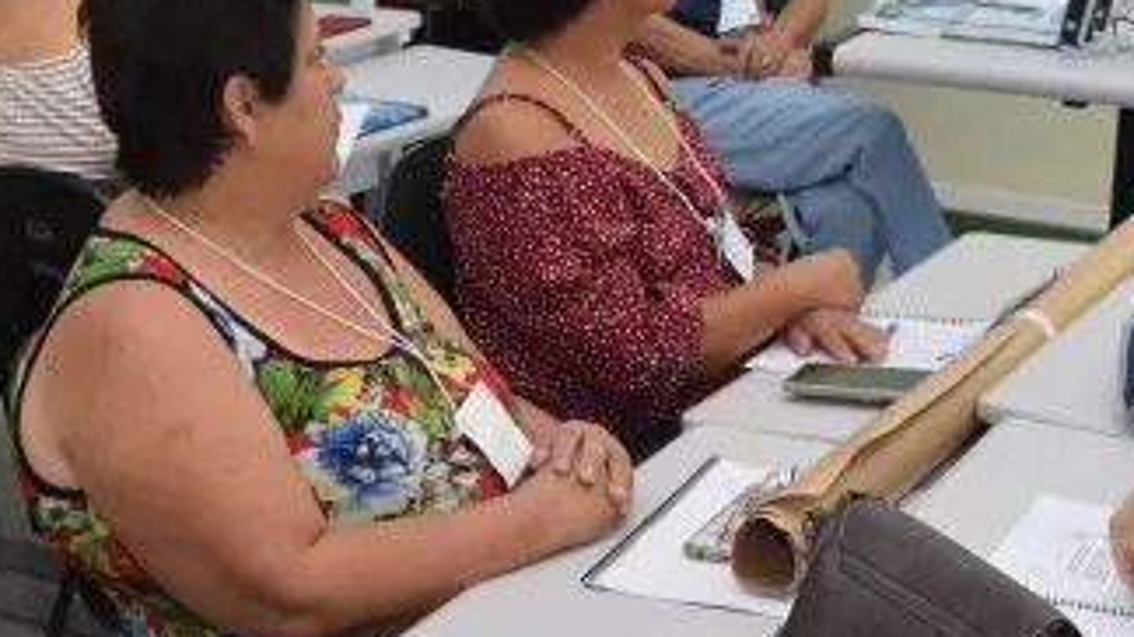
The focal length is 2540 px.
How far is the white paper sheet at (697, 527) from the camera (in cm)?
222.1
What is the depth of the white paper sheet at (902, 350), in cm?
295.3
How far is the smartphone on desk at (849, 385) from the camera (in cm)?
272.7
